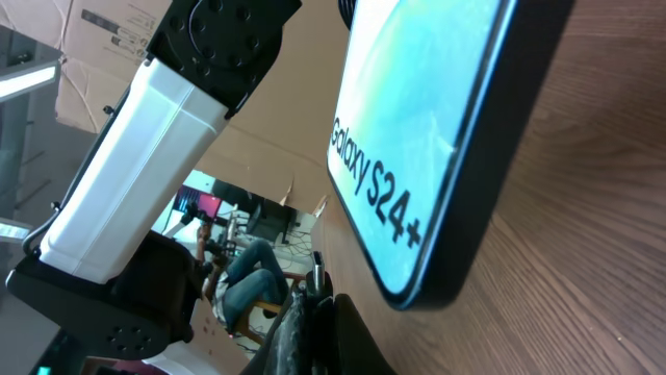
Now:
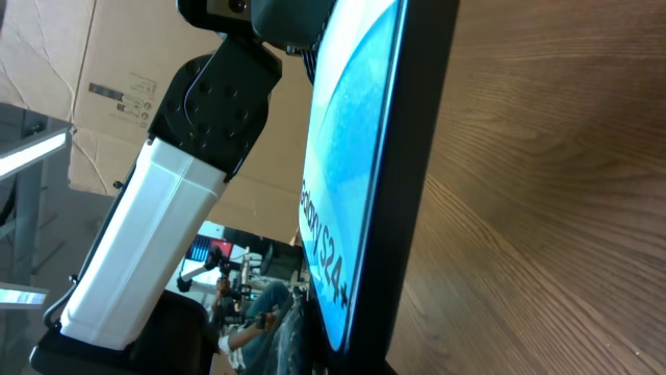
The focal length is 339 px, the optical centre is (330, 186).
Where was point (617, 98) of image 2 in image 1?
[644, 83]
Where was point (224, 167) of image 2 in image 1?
[227, 101]
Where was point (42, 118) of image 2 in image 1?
[30, 46]
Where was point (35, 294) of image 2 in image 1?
[18, 228]
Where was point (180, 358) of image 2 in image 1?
[162, 300]
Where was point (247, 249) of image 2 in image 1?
[235, 206]
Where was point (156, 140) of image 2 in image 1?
[155, 61]
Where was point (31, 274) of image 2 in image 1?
[14, 208]
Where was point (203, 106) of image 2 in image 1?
[209, 30]
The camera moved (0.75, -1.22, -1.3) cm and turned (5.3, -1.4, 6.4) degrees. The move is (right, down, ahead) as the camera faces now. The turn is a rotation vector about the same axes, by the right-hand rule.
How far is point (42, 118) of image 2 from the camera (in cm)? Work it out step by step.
Match in image 1: (30, 46)
Lens distortion: small
Corrected for the turn = (30, 46) rotated by (-5.3, 1.4, -6.4) degrees = (41, 116)
Parallax in y = 116 - 118 = -2 px, too small to triangulate
Depth by eye ≈ 337.3 cm
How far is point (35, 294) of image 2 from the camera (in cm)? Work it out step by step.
Match in image 1: (18, 228)
Lens distortion: small
Corrected for the turn = (18, 228) rotated by (-5.3, 1.4, -6.4) degrees = (35, 293)
Parallax in y = 293 - 294 = -1 px, too small to triangulate
Depth by eye ≈ 366.2 cm
